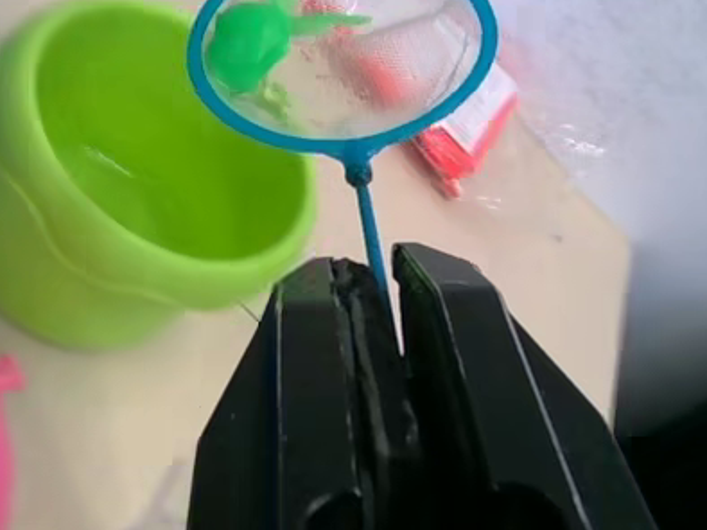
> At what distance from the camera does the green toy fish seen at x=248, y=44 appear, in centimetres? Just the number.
17.3
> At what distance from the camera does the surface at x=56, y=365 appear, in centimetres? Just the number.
26.4
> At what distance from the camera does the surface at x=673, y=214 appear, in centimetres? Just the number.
67.6
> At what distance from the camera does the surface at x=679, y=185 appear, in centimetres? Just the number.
65.3
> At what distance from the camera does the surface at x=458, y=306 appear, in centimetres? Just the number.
7.2
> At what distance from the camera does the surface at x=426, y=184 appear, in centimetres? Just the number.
48.1
